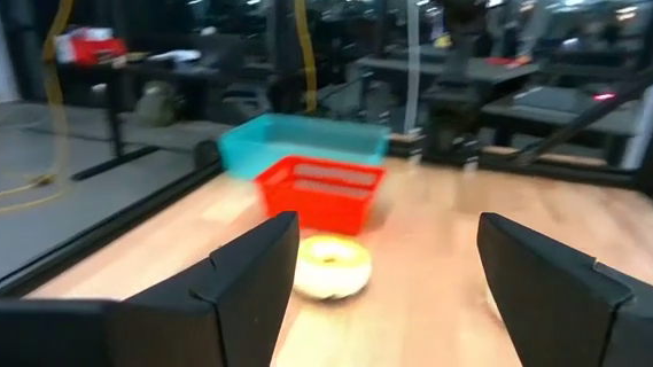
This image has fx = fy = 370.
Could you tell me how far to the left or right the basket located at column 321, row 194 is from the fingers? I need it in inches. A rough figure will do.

2 to the left

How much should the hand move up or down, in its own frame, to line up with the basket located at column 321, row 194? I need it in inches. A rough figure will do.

5 down

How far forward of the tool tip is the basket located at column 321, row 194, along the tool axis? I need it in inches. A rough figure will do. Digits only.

13

